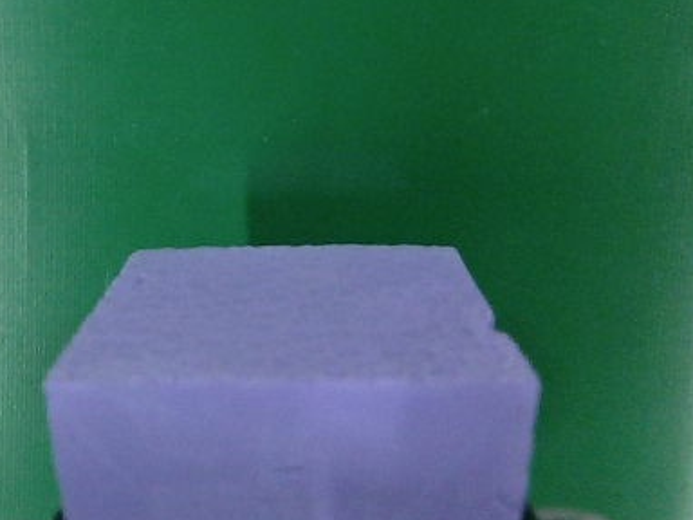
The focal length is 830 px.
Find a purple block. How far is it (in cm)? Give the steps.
Position in the image: (284, 419)
Opposite edges: (51, 420), (533, 420)
Span in the image = 533 - 51 = 482 px
Physical span ≈ 6.6 cm
Depth = focal length × physical span / span in the image = 830 × 6.6 / 482 = 11.4 cm
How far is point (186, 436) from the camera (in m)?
0.119
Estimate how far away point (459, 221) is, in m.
0.185
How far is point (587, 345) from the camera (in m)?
0.186
